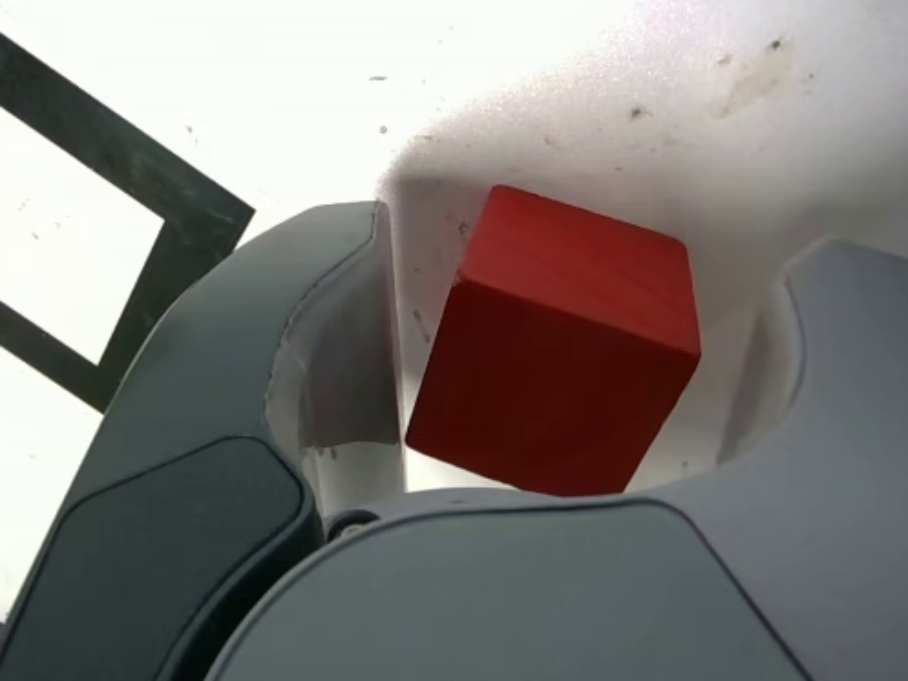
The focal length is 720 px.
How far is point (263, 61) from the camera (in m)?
0.148
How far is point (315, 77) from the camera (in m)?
0.146
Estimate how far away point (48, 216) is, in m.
0.186
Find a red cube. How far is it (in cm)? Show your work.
Pixel: (565, 355)
Edges: (443, 312), (681, 391)
Span in the image = √((681 − 443)² + (391 − 312)²) = 251 px
Physical span ≈ 4.0 cm
Depth = focal length × physical span / span in the image = 720 × 4.0 / 251 = 11.5 cm
